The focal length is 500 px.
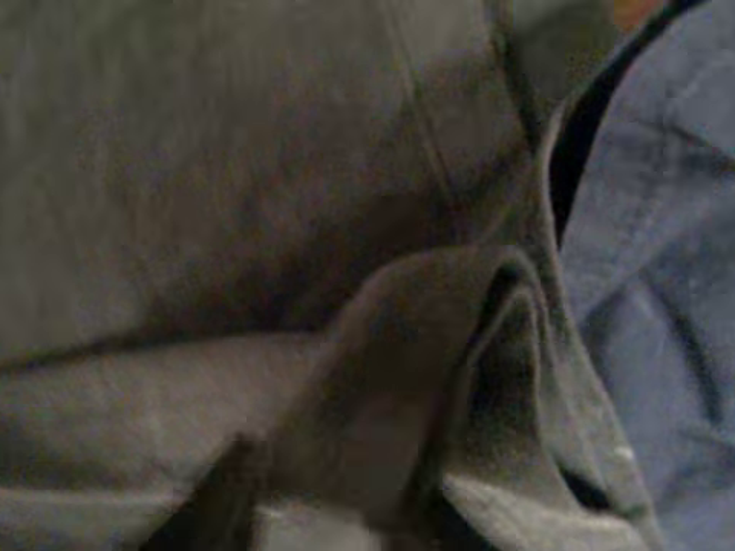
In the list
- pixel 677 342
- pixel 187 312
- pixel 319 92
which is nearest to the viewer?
pixel 677 342

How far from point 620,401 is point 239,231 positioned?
121mm

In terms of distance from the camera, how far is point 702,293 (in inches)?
4.65

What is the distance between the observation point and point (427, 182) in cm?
14.5

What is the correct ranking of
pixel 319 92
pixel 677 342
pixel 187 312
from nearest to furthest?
pixel 677 342 < pixel 319 92 < pixel 187 312

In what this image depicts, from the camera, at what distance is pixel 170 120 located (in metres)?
0.165

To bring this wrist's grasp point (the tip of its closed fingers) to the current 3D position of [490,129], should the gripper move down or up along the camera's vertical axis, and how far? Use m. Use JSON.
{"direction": "up", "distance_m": 0.074}

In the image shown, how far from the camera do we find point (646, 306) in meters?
0.127

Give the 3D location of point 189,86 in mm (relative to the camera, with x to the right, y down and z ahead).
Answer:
(-60, -64, 161)

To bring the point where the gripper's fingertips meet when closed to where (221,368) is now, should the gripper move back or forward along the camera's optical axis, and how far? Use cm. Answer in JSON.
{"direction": "forward", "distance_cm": 6.8}

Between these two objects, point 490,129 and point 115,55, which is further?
point 115,55

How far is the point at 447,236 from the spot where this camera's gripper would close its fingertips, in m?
0.075

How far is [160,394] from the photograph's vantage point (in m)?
0.170

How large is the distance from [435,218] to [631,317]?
0.055 metres

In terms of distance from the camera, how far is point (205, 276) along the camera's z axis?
0.169 meters

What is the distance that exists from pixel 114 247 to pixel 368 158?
0.103 meters

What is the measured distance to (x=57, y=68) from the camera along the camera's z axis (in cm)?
17.5

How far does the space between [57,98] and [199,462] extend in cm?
14.6

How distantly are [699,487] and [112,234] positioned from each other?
0.199m

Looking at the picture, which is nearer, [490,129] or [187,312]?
[490,129]

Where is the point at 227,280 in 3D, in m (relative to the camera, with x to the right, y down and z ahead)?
(-0.048, 0.002, 0.167)

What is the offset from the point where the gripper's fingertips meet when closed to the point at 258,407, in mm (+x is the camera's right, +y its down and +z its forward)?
(-25, 9, 64)

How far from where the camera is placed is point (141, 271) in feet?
0.578

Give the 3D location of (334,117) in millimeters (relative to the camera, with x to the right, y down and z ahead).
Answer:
(-10, -48, 150)

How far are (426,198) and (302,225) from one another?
0.130ft

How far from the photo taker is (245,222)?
0.162 meters

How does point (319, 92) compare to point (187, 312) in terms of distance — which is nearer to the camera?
point (319, 92)
